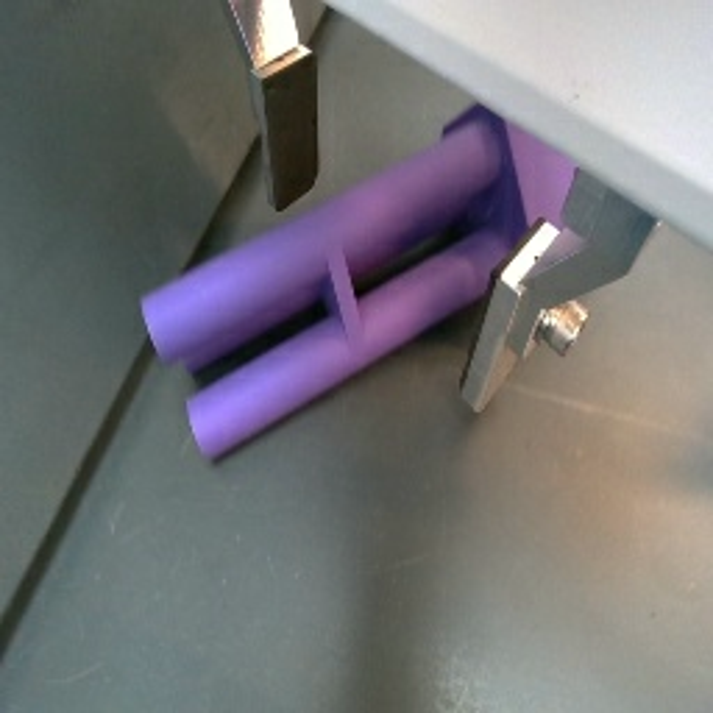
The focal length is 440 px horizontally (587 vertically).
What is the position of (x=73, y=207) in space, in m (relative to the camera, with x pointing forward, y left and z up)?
(0.139, 0.088, 0.037)

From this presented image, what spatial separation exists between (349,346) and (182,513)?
63mm

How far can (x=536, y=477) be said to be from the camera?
0.13 meters

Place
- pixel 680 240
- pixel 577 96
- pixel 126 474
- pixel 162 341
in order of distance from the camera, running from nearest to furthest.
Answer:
pixel 577 96
pixel 162 341
pixel 126 474
pixel 680 240

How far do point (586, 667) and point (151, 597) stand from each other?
0.379 feet

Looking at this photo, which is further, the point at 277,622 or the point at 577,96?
the point at 277,622

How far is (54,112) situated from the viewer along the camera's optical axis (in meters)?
0.14

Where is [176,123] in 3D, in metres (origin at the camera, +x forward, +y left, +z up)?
(0.168, 0.066, 0.069)

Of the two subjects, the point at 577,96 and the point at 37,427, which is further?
the point at 37,427

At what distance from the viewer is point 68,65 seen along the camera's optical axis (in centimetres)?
14.4

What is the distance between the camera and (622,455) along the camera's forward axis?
131 millimetres

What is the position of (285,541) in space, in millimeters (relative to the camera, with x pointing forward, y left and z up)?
(126, 18, -40)

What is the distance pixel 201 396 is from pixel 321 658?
0.212 feet

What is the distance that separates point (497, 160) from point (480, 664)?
106mm

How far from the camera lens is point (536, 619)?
0.373 feet

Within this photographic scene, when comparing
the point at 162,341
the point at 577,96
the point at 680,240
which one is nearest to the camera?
the point at 577,96

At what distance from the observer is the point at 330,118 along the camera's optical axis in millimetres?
211

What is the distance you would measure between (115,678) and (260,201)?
0.14m

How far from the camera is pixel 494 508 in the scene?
0.416 ft

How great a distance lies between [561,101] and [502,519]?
0.296ft

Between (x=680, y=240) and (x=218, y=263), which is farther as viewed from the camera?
(x=680, y=240)

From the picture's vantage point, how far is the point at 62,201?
13.7 centimetres

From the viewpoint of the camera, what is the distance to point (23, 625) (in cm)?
11.9
